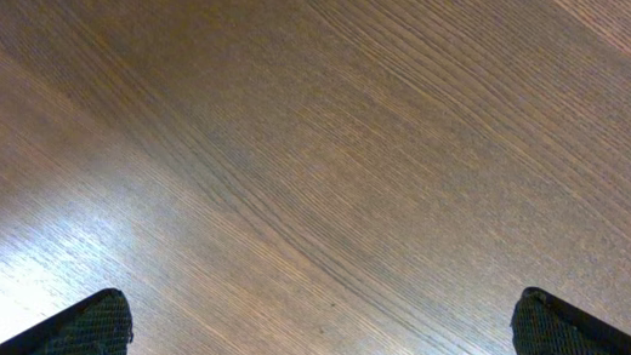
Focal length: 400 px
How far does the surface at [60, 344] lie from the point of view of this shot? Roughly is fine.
7 centimetres
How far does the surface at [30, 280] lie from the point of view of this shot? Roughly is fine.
37 centimetres
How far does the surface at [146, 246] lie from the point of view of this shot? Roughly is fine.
35 centimetres
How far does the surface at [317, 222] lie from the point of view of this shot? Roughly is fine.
32 centimetres
